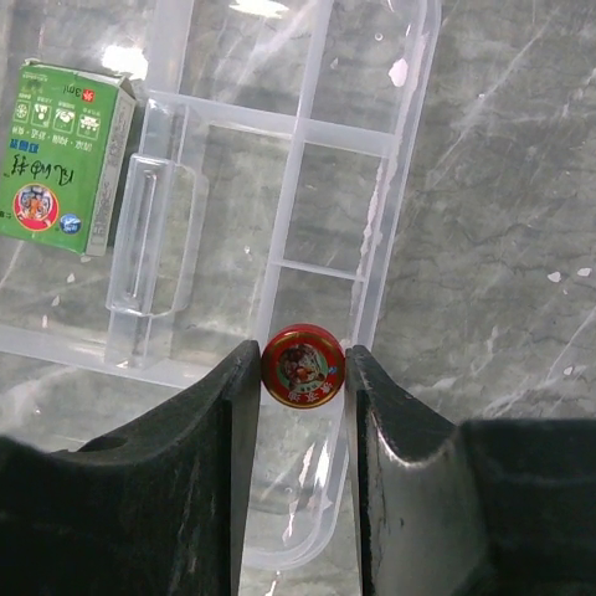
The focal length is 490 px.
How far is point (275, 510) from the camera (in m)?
0.19
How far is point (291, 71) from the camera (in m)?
0.17
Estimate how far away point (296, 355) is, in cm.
14.8
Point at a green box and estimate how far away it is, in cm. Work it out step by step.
Position in the image: (72, 114)
Edge pixels: (45, 244), (80, 71)
Size in the image = √((80 − 45)² + (244 − 71)²) = 177 px
True size ≈ 5.6 cm
Distance = focal length × true size ÷ size in the image = 490 × 5.6 ÷ 177 = 15.5 cm
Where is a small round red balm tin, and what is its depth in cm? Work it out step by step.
Position in the image: (304, 356)
Edge pixels: (303, 324), (303, 407)
Size in the image = 407 − 324 = 83 px
True size ≈ 2.5 cm
Distance = focal length × true size ÷ size in the image = 490 × 2.5 ÷ 83 = 14.8 cm
